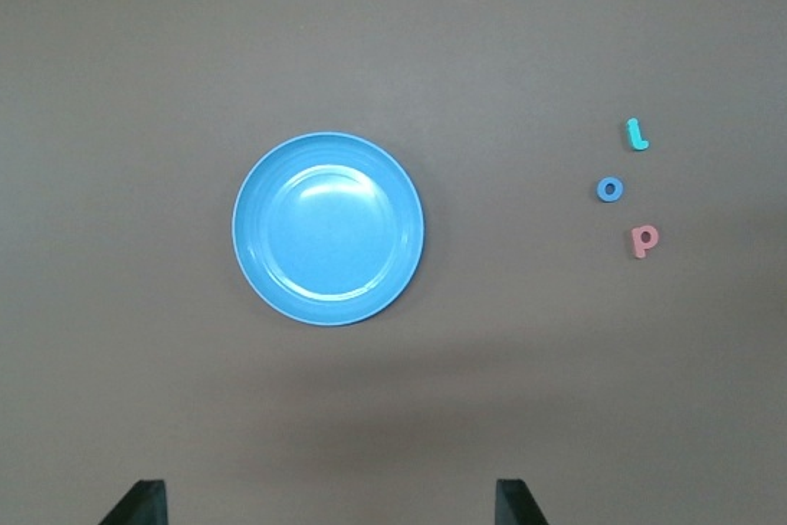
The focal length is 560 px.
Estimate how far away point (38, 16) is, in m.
0.588
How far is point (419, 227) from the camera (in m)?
0.565
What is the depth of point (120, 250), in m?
0.610
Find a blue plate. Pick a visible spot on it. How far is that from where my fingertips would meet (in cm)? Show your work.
Where the fingertips would meet: at (333, 491), depth ~ 16.4 cm
Blue plate: at (327, 213), depth ~ 58.5 cm
Ahead = object depth - fingertip depth = 58.5 - 16.4 = 42.1 cm
Right of the fingertips ~ -3.3 cm
Down from the fingertips ~ -13.3 cm
Total distance = sqrt(ahead**2 + right**2 + down**2) = sqrt(42.1**2 + (-3.3)**2 + (-13.3)**2) = 44.3 cm
